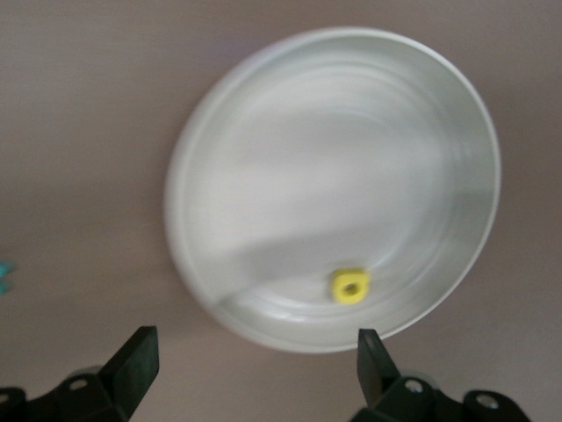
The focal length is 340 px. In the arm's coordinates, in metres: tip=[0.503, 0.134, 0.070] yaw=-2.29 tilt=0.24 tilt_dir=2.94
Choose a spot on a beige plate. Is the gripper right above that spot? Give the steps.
Beige plate: at (219, 159)
Spot straight below the gripper: (254, 272)
Offset right in the image ≈ -0.016 m
Offset up in the image ≈ 0.076 m
Image right, in the arm's axes = (cos(yaw), sin(yaw)) = (cos(-2.29), sin(-2.29)) = (-0.659, -0.752)
Image up, in the arm's axes = (-sin(yaw), cos(yaw)) = (0.752, -0.659)
Move = offset right × image right + offset up × image up = -0.016 × (-0.659, -0.752) + 0.076 × (0.752, -0.659) = (0.068, -0.038) m
Target = tip + move = (0.503, 0.134) + (0.068, -0.038) = (0.571, 0.096) m
Length of the move = √(0.068² + (-0.038)²) = 0.078 m
Lined up (within 0.02 m)? 0.078 ≥ 0.02, so no
